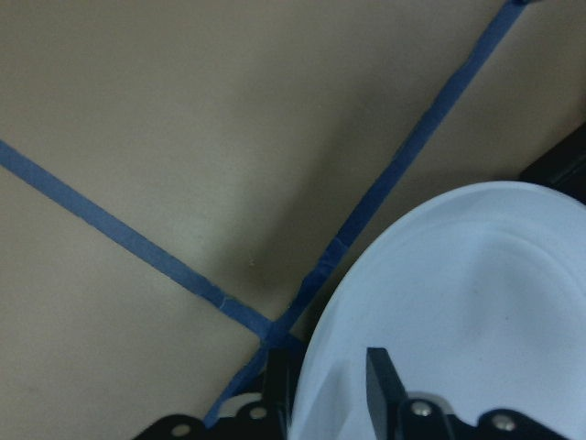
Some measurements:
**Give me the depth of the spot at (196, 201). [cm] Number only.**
20.8

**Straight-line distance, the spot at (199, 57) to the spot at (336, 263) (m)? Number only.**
0.120

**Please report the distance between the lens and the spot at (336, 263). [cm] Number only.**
21.7

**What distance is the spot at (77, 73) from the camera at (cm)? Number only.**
19.6

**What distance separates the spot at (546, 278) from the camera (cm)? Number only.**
21.0

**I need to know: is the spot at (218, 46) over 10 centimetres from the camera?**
yes

